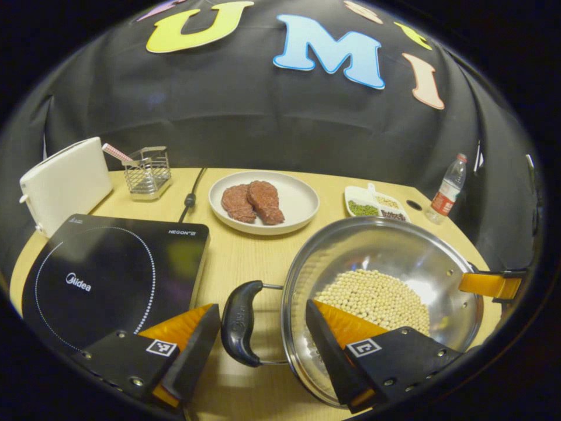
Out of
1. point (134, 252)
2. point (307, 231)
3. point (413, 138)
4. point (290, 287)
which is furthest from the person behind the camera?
point (413, 138)

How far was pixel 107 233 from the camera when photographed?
0.554ft

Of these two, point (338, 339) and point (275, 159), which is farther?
point (275, 159)

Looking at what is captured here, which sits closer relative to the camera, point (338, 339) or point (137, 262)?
point (338, 339)

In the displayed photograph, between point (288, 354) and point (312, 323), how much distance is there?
3.6 cm

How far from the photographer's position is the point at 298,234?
0.31m

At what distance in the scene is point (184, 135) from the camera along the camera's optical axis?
46.9 cm

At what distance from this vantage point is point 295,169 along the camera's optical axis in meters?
0.60

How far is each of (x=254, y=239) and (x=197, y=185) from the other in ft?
0.81

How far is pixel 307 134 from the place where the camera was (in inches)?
20.64

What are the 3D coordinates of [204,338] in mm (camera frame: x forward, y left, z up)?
(89, 48, -96)

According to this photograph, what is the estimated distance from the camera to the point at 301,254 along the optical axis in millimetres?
162

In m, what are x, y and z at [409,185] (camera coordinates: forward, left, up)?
(0.644, -0.548, 0.123)

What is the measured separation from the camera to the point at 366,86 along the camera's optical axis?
41.9 centimetres

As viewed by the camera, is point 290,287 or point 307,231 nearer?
point 290,287

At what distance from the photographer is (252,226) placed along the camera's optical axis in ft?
0.88

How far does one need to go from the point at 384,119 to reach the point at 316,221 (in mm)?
495

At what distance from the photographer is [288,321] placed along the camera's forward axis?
107mm

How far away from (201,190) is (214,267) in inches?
9.81

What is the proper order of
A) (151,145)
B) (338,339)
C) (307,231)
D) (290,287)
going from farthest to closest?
(151,145) > (307,231) > (290,287) > (338,339)

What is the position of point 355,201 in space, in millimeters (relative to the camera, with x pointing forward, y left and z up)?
(404, -171, 24)

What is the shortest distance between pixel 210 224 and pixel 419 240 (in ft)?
1.10

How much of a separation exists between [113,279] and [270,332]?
0.589 ft
